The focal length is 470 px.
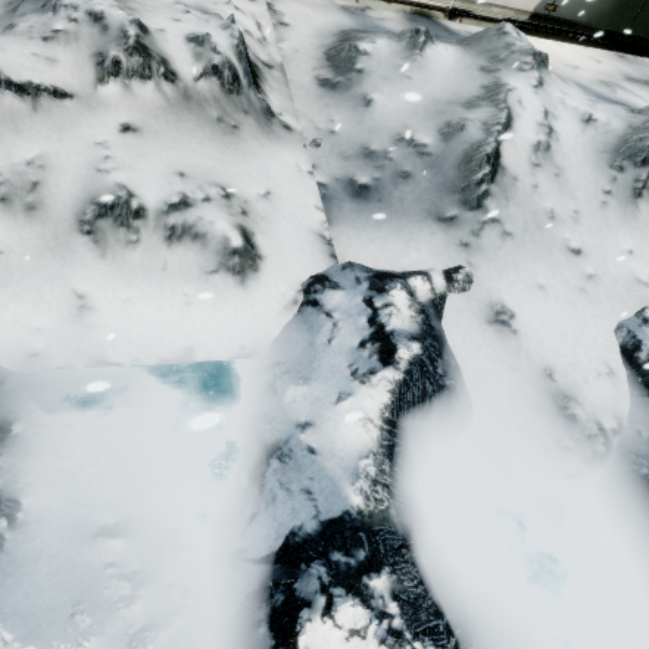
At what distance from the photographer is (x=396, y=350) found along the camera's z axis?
10.7ft

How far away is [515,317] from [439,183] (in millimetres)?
1500

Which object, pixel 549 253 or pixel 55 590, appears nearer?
pixel 55 590

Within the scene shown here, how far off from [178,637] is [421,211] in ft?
12.2

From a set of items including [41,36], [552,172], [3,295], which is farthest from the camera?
[552,172]

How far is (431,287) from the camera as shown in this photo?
13.1 feet

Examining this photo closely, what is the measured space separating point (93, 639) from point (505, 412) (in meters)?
2.88

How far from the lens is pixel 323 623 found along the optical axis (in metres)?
2.17

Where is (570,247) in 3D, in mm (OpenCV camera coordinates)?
(2372, -764, 4619)

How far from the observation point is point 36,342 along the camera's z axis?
298cm

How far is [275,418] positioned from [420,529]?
1.08m

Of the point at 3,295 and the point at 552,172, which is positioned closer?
the point at 3,295

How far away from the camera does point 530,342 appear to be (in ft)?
13.1

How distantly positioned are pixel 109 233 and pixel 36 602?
7.30ft

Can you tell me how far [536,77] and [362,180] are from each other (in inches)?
109

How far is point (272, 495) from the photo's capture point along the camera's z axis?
8.75 ft

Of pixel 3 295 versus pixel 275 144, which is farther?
pixel 275 144

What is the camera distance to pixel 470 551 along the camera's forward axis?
3059 mm

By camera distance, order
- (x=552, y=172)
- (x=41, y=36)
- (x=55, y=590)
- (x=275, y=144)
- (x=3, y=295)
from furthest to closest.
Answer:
(x=552, y=172)
(x=275, y=144)
(x=41, y=36)
(x=3, y=295)
(x=55, y=590)

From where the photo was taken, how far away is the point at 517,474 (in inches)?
133

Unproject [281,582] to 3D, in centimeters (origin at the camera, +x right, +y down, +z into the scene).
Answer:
(-21, 122, 235)

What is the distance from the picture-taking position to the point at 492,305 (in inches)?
161

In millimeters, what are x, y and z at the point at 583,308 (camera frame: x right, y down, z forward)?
(2339, -169, 4368)
